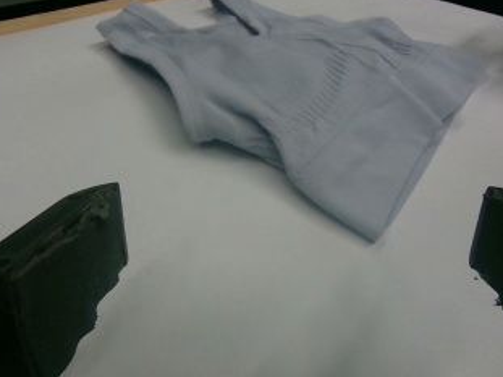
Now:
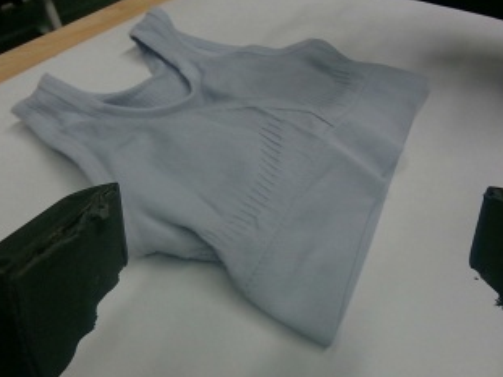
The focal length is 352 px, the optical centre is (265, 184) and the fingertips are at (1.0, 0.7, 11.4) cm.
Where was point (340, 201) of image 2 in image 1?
[396, 131]
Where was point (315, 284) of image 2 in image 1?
[366, 190]
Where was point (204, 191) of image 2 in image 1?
[266, 97]
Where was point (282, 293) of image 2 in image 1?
[333, 186]
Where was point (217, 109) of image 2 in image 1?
[287, 36]
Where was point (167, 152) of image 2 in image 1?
[235, 62]
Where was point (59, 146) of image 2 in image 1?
[134, 53]
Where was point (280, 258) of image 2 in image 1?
[334, 158]
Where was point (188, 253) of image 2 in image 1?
[245, 142]
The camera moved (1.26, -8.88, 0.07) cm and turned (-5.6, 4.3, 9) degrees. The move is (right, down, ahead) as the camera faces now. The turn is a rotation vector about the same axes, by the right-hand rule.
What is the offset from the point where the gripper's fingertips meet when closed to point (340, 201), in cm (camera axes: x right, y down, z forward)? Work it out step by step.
In image 1: (396, 131)
Lens distortion: small
Corrected for the turn = (396, 131) rotated by (5.6, -4.3, -9) degrees = (357, 79)
Disparity in y = 79 - 201 = -122 px
Pixels from centre = 79 - 184 = -105 px
Depth = (focal length * move down - pixels from centre * move ahead) / disparity = (352 * (-8.88) - (-105) * 0.07) / (-122) = (-3125.76 - (-7.35)) / (-122) = -3118.41 / (-122) = 25.6 cm
Right of the camera = (x - centre x) * depth / focal length = (340 - 265) * 25.6 / 352 = 5.5 cm
Down from the camera = (y - centre y) * depth / focal length = (201 - 184) * 25.6 / 352 = 1.2 cm
Offset = (right, down, depth) - fingertips = (5.5, 1.2, 25.6) - (1.0, 0.7, 11.4) = (4.5, 0.5, 14.2) cm
Between the fingers? no
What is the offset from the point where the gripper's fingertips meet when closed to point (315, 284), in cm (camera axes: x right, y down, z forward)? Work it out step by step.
In image 1: (366, 190)
Lens distortion: small
Corrected for the turn = (366, 190) rotated by (5.6, -4.3, -9) degrees = (336, 142)
Disparity in y = 142 - 284 = -142 px
Pixels from centre = 142 - 184 = -42 px
Depth = (focal length * move down - pixels from centre * move ahead) / disparity = (352 * (-8.88) - (-42) * 0.07) / (-142) = (-3125.76 - (-2.94)) / (-142) = -3122.82 / (-142) = 22.0 cm
Right of the camera = (x - centre x) * depth / focal length = (315 - 265) * 22.0 / 352 = 3.1 cm
Down from the camera = (y - centre y) * depth / focal length = (284 - 184) * 22.0 / 352 = 6.2 cm
Offset = (right, down, depth) - fingertips = (3.1, 6.2, 22.0) - (1.0, 0.7, 11.4) = (2.1, 5.5, 10.6) cm
Between the fingers? no
